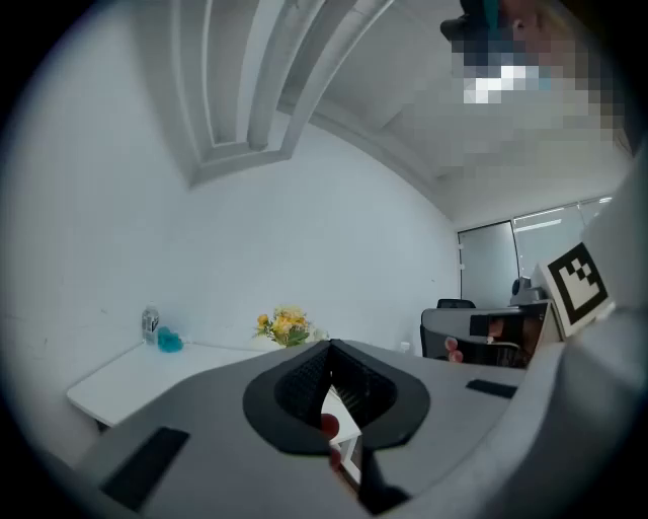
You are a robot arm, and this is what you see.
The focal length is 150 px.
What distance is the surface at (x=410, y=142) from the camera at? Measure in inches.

about 68.0 in

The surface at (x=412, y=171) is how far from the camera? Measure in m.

about 1.891 m

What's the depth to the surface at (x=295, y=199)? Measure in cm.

about 94.0 cm

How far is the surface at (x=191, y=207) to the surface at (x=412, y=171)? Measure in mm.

about 2577 mm

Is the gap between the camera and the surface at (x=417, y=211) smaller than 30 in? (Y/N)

N

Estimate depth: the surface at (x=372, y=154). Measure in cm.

about 154.0 cm

